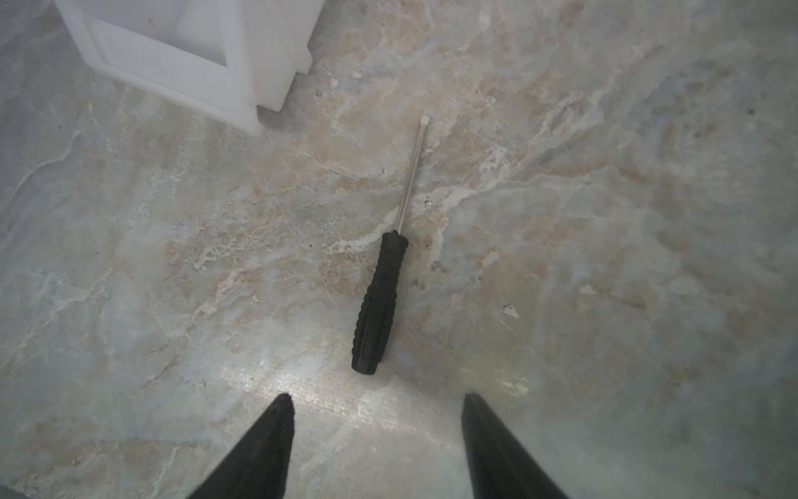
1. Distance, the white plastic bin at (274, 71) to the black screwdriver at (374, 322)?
Roughly 14.6 cm in a straight line.
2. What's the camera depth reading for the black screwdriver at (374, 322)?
It's about 15.1 cm away.
